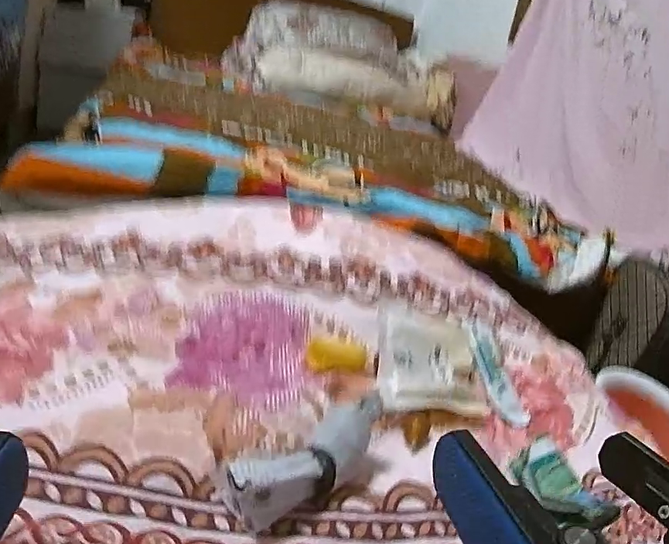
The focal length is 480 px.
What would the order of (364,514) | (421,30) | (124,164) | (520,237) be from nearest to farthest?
(364,514) < (124,164) < (520,237) < (421,30)

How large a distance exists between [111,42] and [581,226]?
195.8 cm

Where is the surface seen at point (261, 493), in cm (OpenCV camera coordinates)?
(-2.1, 7.0, 13.8)

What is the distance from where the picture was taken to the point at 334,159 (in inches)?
44.28

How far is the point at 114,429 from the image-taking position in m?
0.151

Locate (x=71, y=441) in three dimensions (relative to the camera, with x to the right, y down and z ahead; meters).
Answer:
(-0.090, 0.060, 0.141)

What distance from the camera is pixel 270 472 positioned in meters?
0.144

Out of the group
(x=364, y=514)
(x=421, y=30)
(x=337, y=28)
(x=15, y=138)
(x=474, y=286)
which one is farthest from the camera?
(x=421, y=30)

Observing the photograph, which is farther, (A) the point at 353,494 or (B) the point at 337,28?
(B) the point at 337,28

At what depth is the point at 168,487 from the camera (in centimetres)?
14.3

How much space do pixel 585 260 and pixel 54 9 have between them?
2.143 meters

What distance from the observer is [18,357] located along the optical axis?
0.570ft

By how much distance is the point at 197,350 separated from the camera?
216mm

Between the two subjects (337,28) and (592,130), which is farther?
(337,28)

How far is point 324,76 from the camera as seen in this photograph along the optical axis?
1928 mm

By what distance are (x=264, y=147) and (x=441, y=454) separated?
0.990 meters

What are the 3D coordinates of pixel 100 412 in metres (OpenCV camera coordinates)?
(-0.085, 0.052, 0.155)

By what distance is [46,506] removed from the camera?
11.8 centimetres

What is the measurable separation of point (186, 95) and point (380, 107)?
3.216 feet

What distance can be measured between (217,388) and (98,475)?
70mm

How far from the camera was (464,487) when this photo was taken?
0.314ft

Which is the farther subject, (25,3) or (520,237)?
(25,3)

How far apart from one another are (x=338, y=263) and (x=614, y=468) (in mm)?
203
